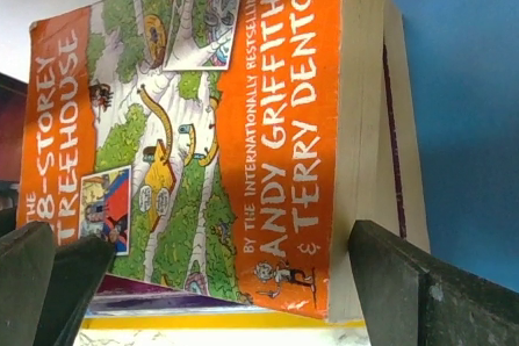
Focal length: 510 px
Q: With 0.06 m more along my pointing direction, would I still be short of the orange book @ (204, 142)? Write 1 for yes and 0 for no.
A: 0
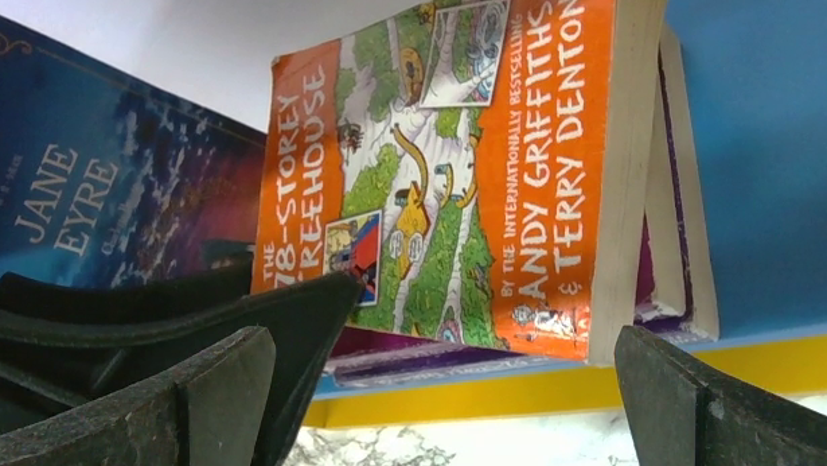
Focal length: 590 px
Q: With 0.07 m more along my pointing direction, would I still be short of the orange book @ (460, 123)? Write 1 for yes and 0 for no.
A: 1
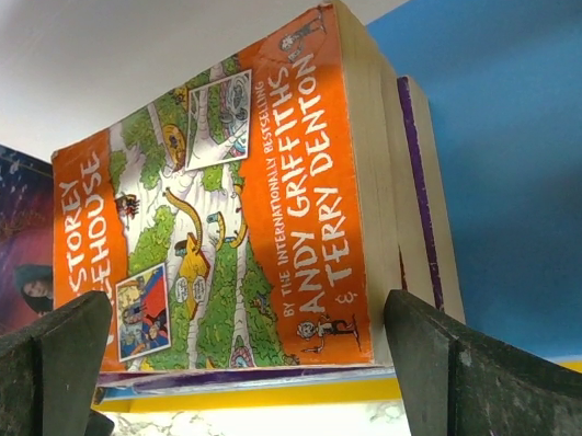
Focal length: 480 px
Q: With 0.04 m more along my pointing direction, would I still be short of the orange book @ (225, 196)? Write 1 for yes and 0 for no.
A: 1
